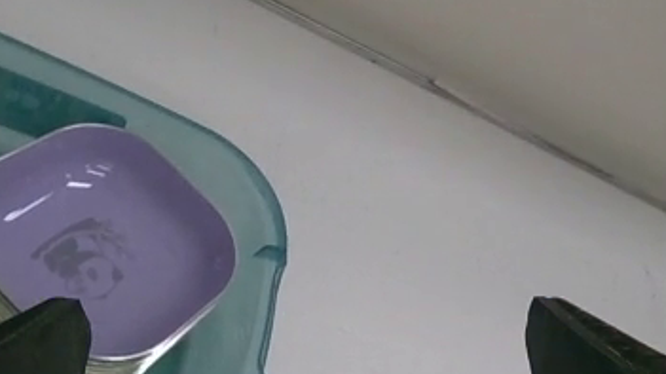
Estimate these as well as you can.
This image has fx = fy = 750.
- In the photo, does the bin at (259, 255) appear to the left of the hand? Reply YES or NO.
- YES
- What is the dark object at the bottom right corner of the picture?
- It looks like one of the gripper's own fingers.
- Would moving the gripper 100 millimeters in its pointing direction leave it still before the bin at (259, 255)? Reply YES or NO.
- YES
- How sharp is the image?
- It is a bit soft and grainy, with little fine detail.
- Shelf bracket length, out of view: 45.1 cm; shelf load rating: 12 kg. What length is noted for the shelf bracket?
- 45.1 cm
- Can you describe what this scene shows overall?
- A purple dish with a faded picture on its inside sits in a translucent teal tray or bin at the left. Around it is a plain white surface that meets a pale wall or panel along a diagonal seam. Two dark gripper tips show at the bottom corners.
